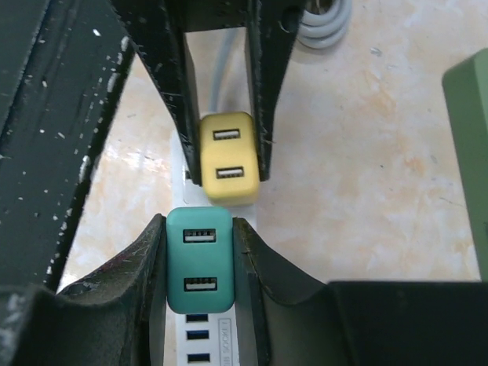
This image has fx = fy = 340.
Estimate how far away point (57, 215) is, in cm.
22.6
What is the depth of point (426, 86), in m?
0.236
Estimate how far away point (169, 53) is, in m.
0.124
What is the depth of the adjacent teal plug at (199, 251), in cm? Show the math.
Physical span ~ 3.9 cm
Endpoints: (199, 206), (201, 312)
Span in pixels = sqrt((201 - 199)**2 + (312 - 206)**2) = 106 px
Depth = focal length * physical span / span in pixels = 340 * 3.9 / 106 = 12.5 cm
